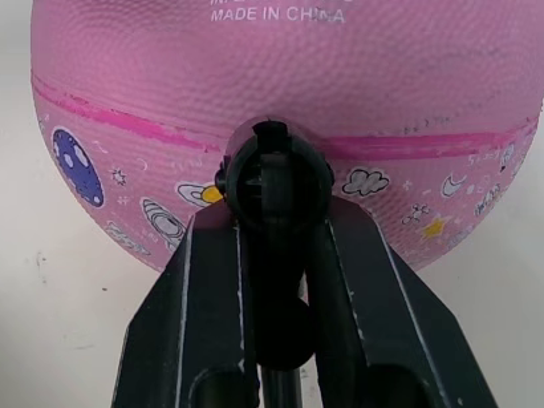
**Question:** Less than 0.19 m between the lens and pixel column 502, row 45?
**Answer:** Yes.

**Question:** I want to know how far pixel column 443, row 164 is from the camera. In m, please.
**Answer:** Around 0.116 m.

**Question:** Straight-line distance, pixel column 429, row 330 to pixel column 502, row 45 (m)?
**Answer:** Around 0.076 m, point to point.

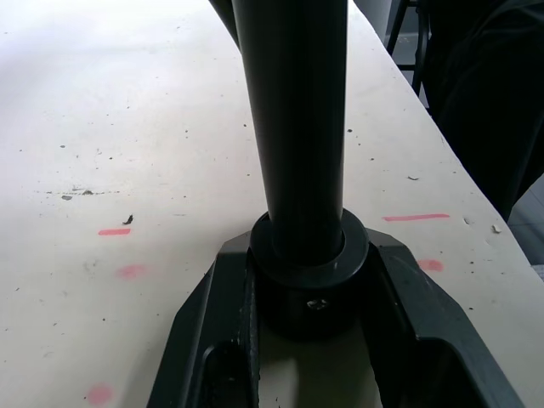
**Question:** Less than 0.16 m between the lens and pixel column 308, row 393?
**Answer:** Yes.

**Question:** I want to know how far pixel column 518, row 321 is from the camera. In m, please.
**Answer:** Around 0.089 m.

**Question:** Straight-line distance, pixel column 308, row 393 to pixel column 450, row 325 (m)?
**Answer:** Around 0.039 m, point to point.

